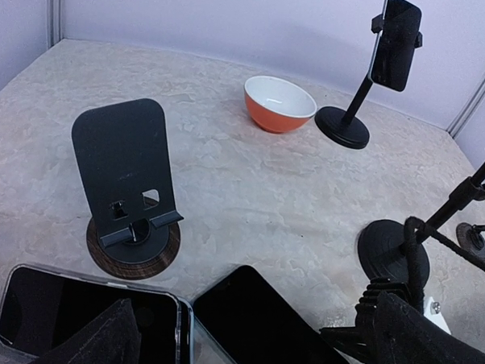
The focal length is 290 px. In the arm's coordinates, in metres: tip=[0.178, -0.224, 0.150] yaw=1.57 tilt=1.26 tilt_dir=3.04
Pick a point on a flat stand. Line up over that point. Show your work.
Flat stand: pixel (127, 191)
Spot straight below the gripper: (202, 363)
Gap right in the image ≈ -0.076 m
Gap up in the image ≈ 0.101 m
Image right, in the arm's axes = (cos(yaw), sin(yaw)) = (cos(1.57), sin(1.57)) = (0.001, 1.000)
Image up, in the arm's axes = (-sin(yaw), cos(yaw)) = (-1.000, 0.001)
Move = gap right · image right + gap up · image up = -0.076 · (0.001, 1.000) + 0.101 · (-1.000, 0.001) = (-0.101, -0.076) m
Goal = tip + move = (0.178, -0.224) + (-0.101, -0.076) = (0.077, -0.300) m
Length of the move = √((-0.101)² + (-0.076)²) = 0.126 m
Lined up already (within 0.02 m)? 0.126 ≥ 0.02, so no
